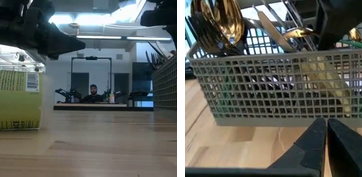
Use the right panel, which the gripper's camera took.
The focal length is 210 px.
> I want to know how far the point at (300, 97) is from the camera. Roughly is fine.
13 inches
> I want to know how far the point at (242, 61) is from the camera. Roughly is fine.
13 inches
> I want to know how far the point at (284, 4) is from the camera. Roughly is fine.
13 inches
